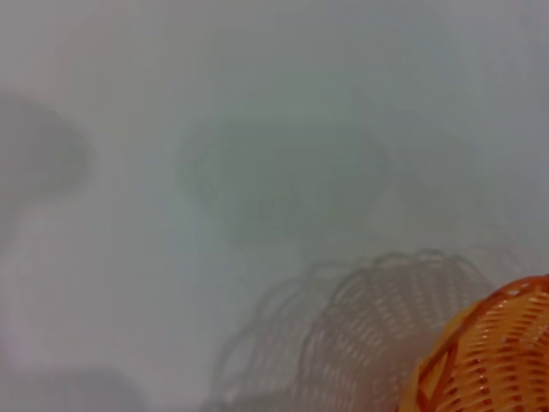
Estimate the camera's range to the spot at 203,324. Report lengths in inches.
7.5
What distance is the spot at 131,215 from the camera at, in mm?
184
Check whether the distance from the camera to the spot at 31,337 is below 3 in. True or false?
False.
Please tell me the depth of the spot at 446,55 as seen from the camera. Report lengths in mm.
333
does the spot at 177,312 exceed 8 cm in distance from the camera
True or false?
True.
